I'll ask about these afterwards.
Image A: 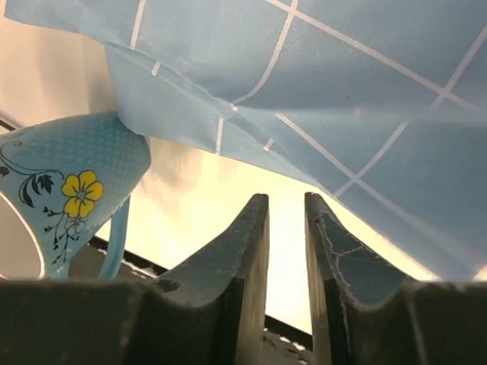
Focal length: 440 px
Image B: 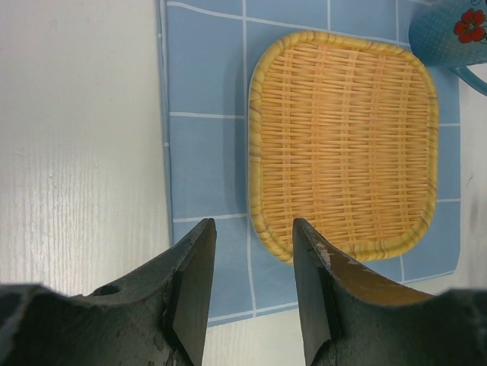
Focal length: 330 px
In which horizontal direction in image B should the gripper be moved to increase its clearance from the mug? left
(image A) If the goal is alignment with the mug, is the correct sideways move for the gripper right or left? left
